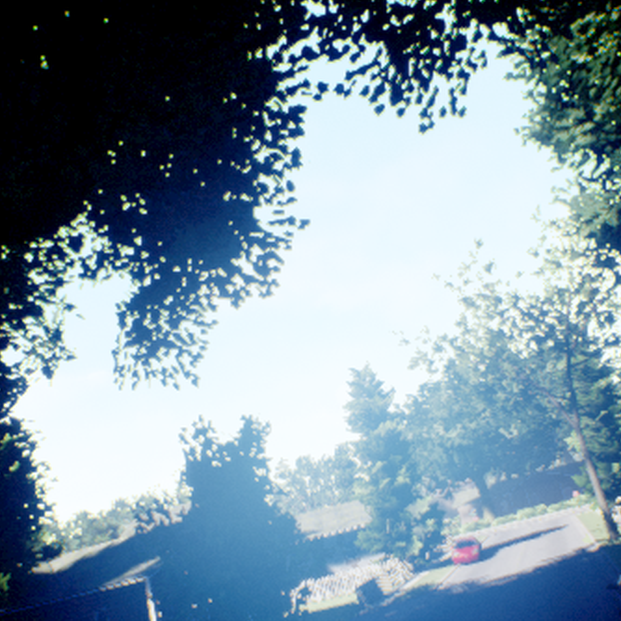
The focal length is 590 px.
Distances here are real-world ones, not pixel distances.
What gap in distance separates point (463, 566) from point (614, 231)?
23084mm

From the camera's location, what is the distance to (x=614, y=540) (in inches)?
1210

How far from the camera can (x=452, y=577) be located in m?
33.6

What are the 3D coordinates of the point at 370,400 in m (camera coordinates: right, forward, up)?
(4.75, 45.26, -7.15)

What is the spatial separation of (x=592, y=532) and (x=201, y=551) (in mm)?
33500

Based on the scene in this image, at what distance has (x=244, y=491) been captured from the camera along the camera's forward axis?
14.2 meters

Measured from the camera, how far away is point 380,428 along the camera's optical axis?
144ft

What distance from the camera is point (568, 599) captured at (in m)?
19.3

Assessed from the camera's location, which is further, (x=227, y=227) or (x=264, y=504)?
(x=227, y=227)

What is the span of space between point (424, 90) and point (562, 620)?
16.1 m

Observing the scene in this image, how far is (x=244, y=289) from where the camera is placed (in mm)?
18094

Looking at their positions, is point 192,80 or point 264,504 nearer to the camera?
point 192,80

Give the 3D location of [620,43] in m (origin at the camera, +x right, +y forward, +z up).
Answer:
(10.95, 22.00, 9.19)

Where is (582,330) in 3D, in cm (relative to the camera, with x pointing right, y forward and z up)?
(1528, 3273, -122)

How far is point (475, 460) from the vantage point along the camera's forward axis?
247 ft

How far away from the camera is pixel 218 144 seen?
18.9 metres

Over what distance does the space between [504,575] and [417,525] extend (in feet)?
46.6

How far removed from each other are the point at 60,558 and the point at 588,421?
1608 inches

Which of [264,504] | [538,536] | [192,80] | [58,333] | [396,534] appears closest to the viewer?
[192,80]

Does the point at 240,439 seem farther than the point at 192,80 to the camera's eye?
Yes

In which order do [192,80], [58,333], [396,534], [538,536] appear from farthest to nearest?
[538,536] → [396,534] → [58,333] → [192,80]

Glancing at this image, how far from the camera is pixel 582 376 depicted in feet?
162

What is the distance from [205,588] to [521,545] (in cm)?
3548
